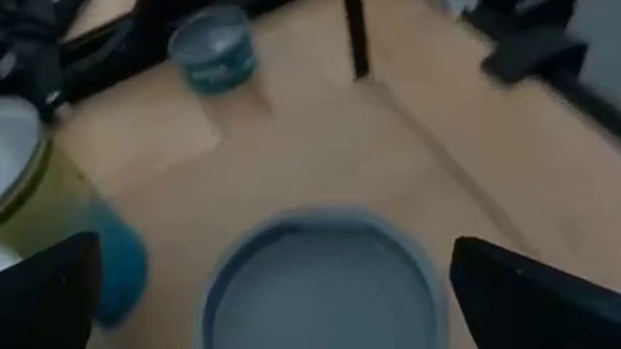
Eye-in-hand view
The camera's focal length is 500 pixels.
* **the short teal tin seen at <211, 51> - width (centimetres):** 6.0
